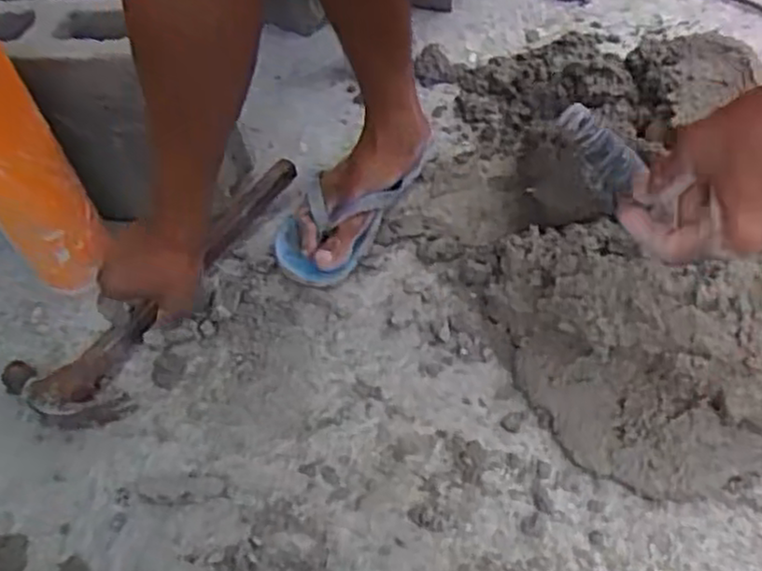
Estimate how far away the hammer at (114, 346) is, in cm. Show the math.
Opposite edges: (8, 392), (296, 175)
Physical size parallel to the image plane ≈ 35.4 cm
Size in pixels = √((296 - 8)² + (392 - 175)²) = 361 px
Focal length ≈ 730 px
Distance = focal length · physical size / size in pixels = 730 · 35.4 / 361 = 71.6 cm
